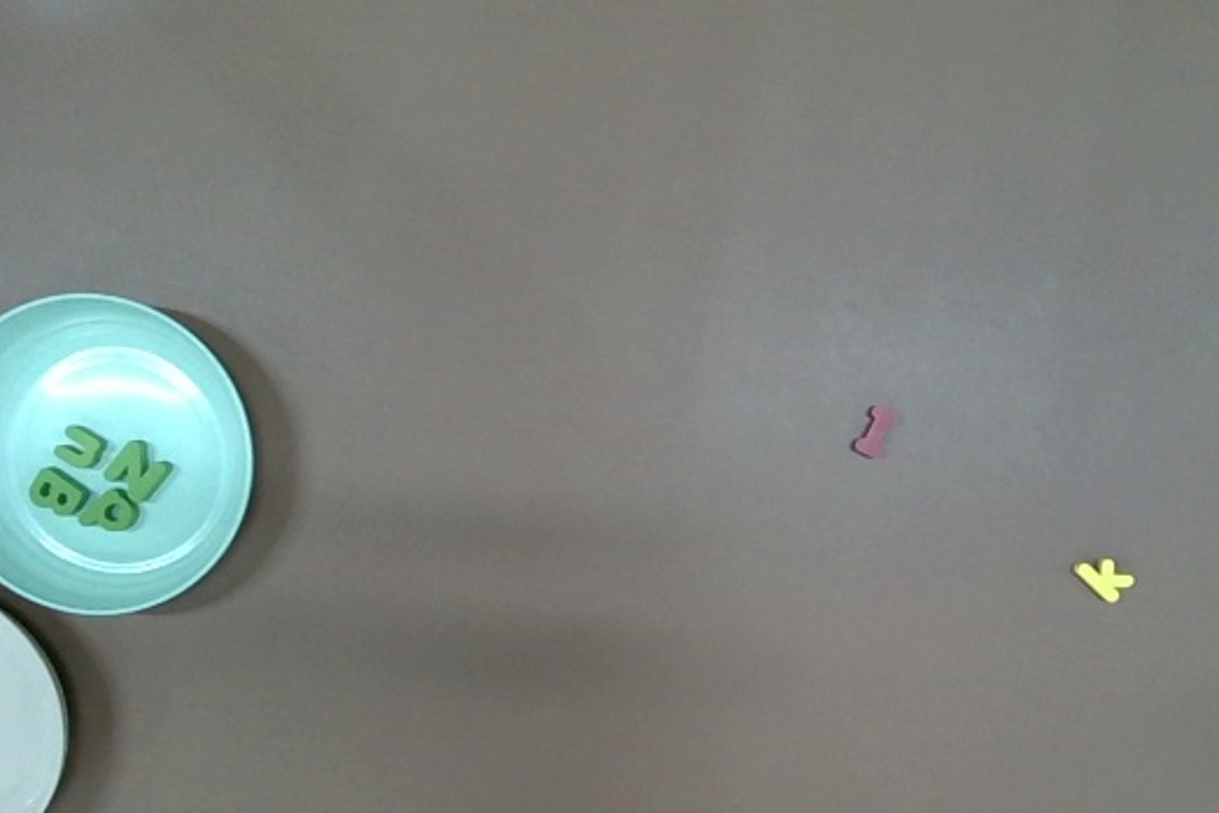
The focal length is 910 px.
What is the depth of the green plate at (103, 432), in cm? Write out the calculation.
True size: about 19.7 cm
Edge pixels: (104, 297), (104, 613)
Apparent size = 613 - 297 = 316 px
Depth = focal length * true size / apparent size = 910 * 19.7 / 316 = 56.7 cm
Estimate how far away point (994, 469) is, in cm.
58.0
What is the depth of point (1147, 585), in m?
0.585
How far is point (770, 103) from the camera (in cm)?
56.2
